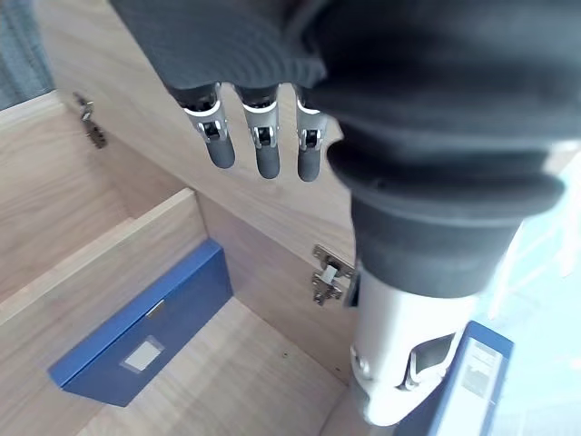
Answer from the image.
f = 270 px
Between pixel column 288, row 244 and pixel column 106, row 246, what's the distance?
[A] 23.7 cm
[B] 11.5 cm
A
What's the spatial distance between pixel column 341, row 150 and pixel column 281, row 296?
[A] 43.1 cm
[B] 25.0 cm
A
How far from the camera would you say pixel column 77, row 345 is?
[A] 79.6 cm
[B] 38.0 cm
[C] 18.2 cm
B
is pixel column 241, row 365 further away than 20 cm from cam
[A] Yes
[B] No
A
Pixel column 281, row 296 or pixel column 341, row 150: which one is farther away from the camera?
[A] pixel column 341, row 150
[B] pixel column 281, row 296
B
